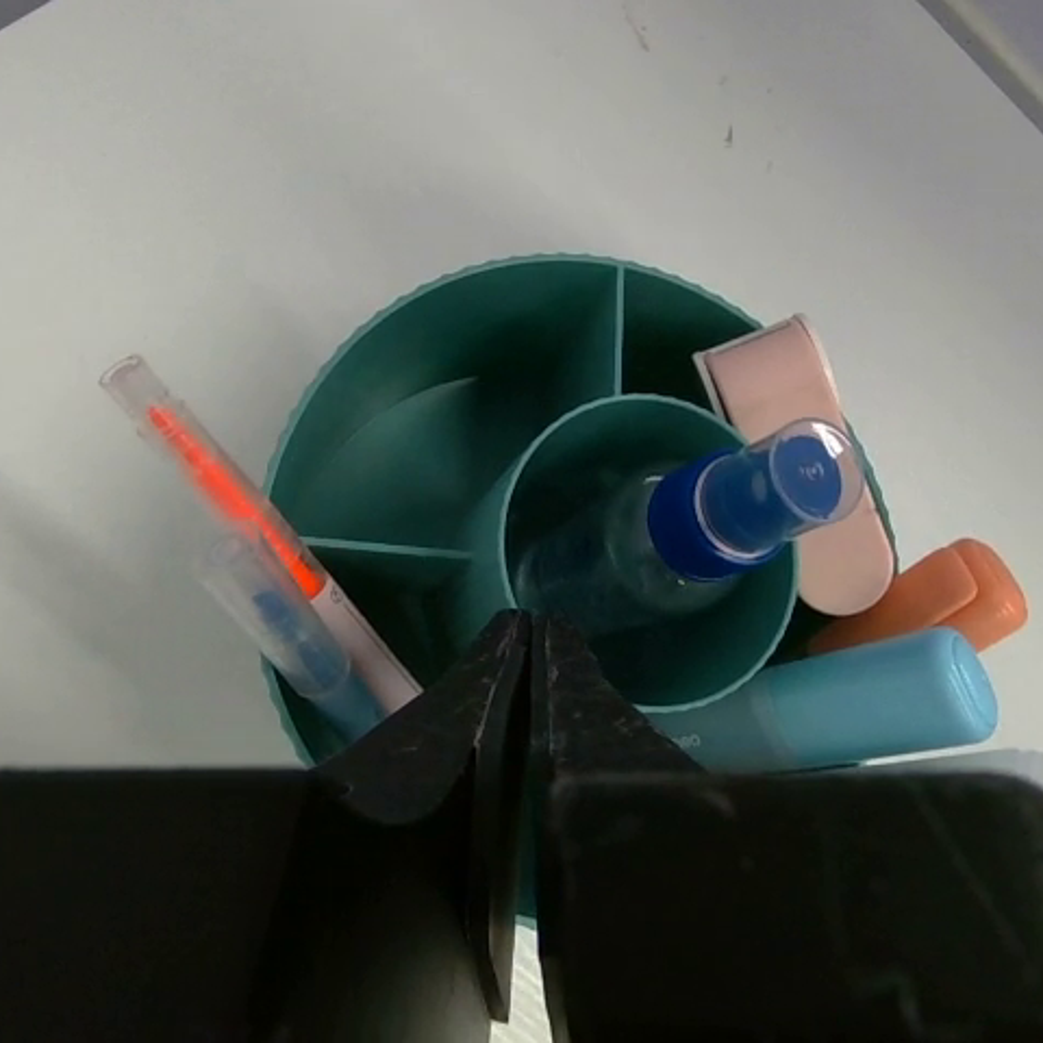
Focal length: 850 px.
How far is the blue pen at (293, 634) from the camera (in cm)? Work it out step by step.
Real size ≈ 1.1 cm
Opposite edges: (267, 657), (315, 616)
Apparent size = √((315 − 267)² + (657 − 616)²) = 63 px
Depth = focal length × real size ÷ apparent size = 850 × 1.1 ÷ 63 = 14.8 cm
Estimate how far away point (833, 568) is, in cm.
17.6
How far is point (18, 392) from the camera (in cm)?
24.0
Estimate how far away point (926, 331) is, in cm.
34.6
